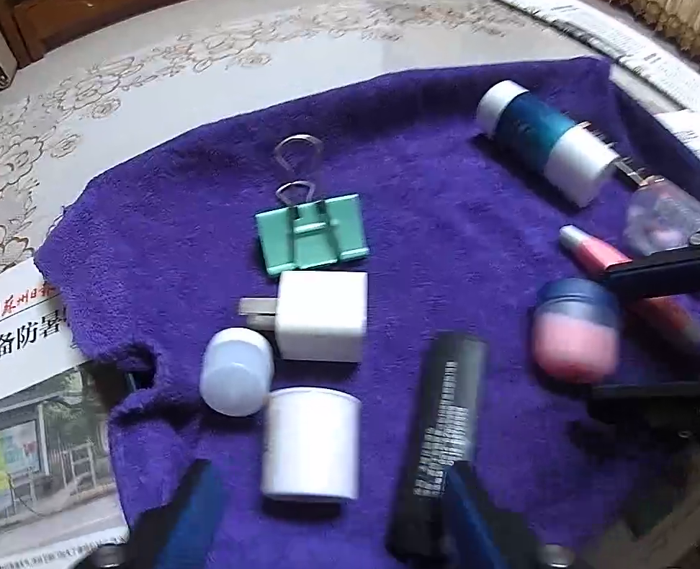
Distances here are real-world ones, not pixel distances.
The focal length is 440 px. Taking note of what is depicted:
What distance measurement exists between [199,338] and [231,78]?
0.214 m

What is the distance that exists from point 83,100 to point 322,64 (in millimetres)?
190

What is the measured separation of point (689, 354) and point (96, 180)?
0.285 m

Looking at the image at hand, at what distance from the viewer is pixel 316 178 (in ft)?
0.701

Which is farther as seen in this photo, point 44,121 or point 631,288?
point 44,121

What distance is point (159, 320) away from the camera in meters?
0.155

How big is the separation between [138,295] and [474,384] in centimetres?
12.4

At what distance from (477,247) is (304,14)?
0.309 metres

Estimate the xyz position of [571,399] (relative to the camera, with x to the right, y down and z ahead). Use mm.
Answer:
(88, 42, 154)

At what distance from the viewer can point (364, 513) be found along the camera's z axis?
0.130m

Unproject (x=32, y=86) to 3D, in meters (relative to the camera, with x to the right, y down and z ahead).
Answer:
(-1.121, -0.783, 1.195)

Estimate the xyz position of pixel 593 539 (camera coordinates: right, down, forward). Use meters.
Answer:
(0.092, 0.089, 0.125)

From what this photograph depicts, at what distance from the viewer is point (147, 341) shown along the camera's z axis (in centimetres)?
11.8

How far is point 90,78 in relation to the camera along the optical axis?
0.310 m

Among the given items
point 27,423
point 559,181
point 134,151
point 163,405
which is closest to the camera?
point 163,405

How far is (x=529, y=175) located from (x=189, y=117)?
208 millimetres

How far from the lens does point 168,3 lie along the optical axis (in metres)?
1.481

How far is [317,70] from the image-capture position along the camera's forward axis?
11.53 inches

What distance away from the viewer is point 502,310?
176 mm

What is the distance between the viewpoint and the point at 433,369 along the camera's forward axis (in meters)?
0.150

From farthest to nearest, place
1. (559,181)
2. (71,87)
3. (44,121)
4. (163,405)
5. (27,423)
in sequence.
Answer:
(71,87) > (44,121) > (559,181) > (27,423) > (163,405)

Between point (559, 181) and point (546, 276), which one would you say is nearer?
point (546, 276)

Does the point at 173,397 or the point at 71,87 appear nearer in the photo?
the point at 173,397
